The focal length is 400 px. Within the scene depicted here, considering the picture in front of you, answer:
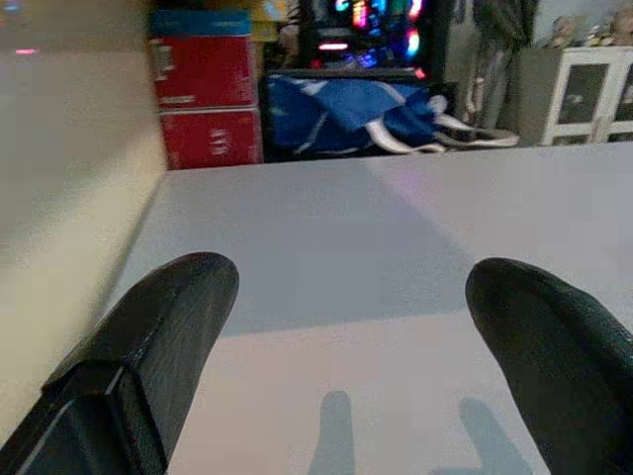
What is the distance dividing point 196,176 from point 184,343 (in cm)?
56.6

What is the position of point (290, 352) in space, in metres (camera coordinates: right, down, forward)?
(-0.020, 0.077, 0.269)

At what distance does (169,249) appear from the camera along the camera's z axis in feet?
1.302

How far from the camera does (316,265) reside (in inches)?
14.69

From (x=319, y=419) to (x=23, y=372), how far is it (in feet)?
0.531

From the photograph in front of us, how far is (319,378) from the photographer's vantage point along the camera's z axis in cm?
24.9

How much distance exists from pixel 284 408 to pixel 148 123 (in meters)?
0.460

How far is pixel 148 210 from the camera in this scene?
492 mm

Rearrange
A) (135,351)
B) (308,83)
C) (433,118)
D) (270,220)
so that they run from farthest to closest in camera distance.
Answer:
(433,118), (308,83), (270,220), (135,351)

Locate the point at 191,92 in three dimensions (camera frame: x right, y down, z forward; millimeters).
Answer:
(-195, -219, 608)

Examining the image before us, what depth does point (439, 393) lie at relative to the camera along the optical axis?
238mm

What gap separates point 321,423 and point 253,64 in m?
0.569

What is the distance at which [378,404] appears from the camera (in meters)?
0.232

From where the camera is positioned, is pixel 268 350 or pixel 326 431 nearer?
pixel 326 431

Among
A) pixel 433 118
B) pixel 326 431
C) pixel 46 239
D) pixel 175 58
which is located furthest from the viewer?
pixel 433 118

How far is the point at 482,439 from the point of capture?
0.211 metres

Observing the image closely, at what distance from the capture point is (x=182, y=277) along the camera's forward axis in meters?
0.079

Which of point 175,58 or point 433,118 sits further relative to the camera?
point 433,118

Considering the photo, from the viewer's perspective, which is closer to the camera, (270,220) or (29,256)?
(29,256)

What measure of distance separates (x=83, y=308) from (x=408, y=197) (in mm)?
385

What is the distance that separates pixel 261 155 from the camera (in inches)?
27.07

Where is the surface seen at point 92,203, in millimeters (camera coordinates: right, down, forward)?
(-189, -28, 332)

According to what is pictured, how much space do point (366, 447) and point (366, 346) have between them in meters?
0.075
